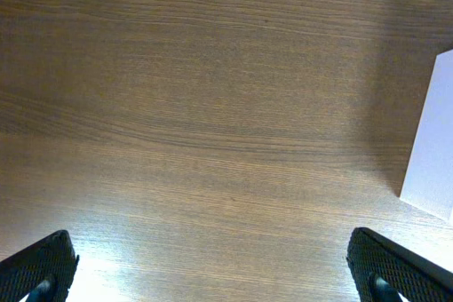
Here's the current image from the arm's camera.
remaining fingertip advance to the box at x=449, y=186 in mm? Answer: 173
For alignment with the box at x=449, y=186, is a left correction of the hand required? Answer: No.
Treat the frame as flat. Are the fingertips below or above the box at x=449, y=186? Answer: Below.
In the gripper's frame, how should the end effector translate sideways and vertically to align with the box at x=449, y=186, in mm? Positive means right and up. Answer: [240, -97]
